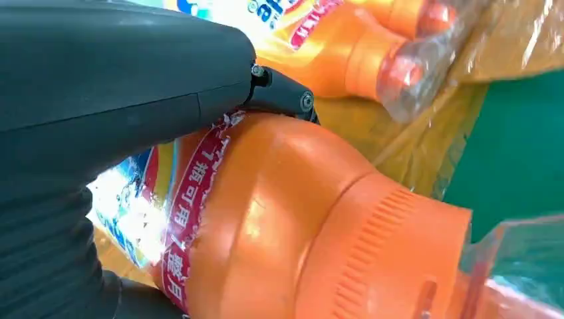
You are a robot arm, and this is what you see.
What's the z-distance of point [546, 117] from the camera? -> Depth: 23.9 cm.
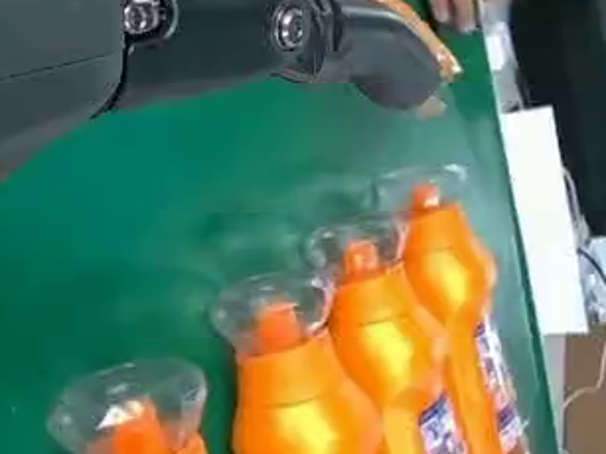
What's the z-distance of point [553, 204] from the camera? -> Depth: 98.0 cm.
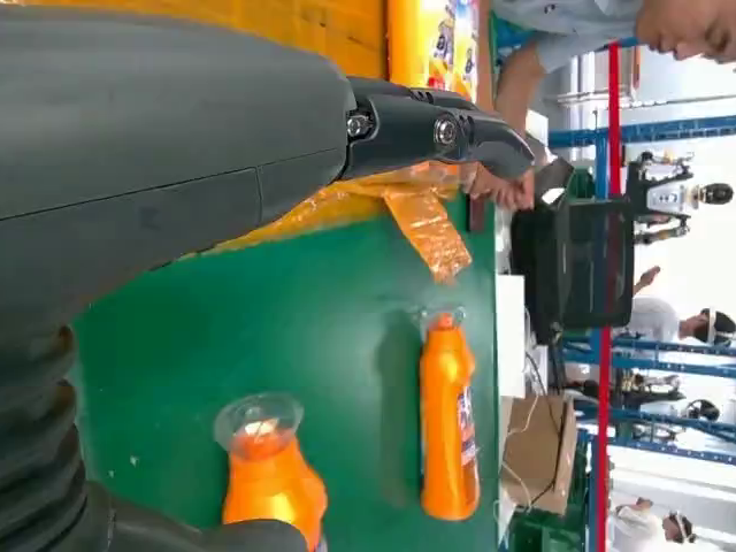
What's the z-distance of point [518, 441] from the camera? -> Depth: 107.3 cm.
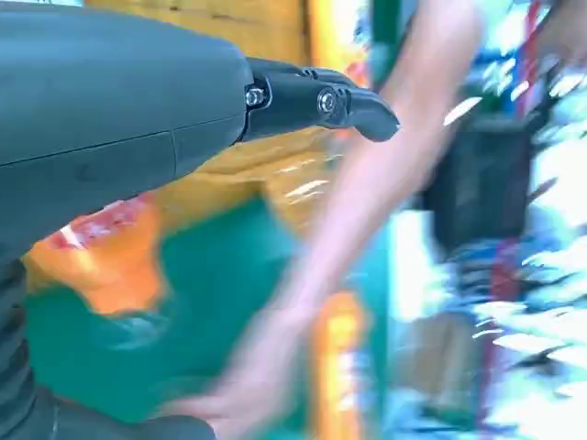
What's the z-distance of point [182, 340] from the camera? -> Depth: 39.5 cm.
